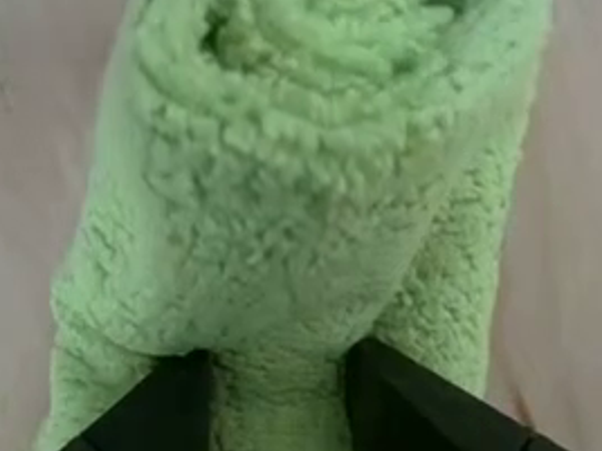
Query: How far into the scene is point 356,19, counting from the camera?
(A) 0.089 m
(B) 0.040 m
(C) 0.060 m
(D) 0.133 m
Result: A
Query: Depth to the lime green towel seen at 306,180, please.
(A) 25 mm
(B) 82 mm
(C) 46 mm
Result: B
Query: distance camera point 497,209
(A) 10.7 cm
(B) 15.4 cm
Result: A
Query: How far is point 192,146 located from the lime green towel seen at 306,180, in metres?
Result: 0.014 m
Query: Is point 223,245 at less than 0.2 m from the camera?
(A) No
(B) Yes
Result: B
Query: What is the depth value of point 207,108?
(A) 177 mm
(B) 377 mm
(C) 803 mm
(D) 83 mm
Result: D
